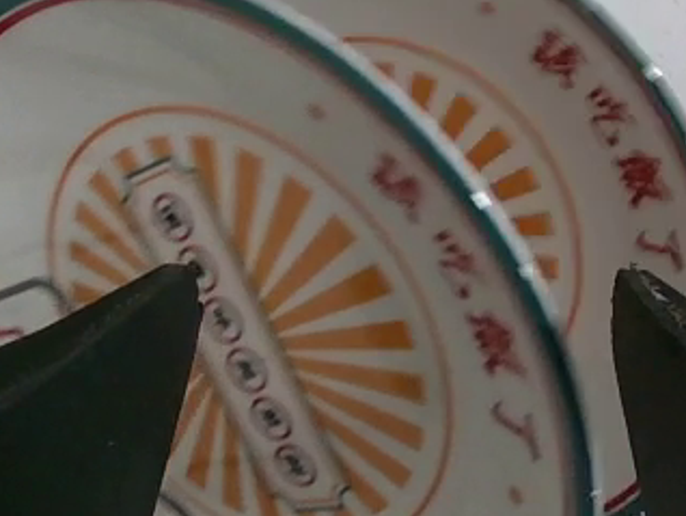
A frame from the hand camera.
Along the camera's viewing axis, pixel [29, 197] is 0.229 m out.
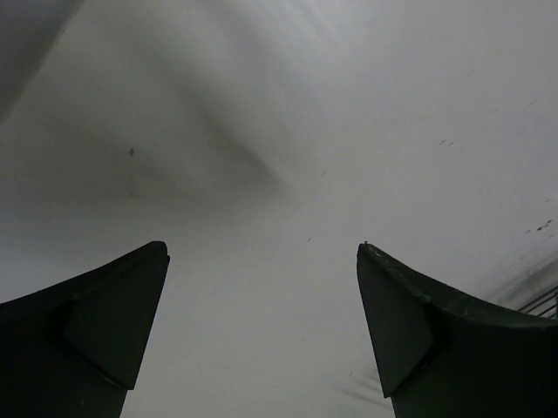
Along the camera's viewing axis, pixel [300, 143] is 0.179 m out.
